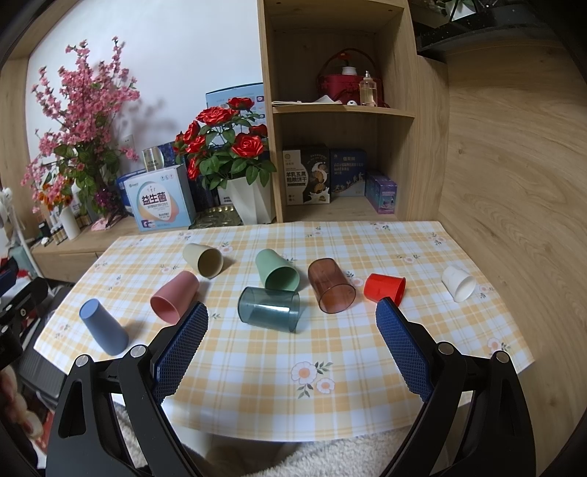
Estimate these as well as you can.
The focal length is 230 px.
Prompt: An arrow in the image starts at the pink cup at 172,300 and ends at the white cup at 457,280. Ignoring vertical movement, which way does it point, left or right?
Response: right

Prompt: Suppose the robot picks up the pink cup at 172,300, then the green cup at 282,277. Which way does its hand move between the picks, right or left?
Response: right

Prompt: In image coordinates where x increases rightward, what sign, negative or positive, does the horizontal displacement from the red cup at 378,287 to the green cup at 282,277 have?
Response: negative

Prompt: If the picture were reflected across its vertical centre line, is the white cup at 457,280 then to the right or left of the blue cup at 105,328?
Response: left

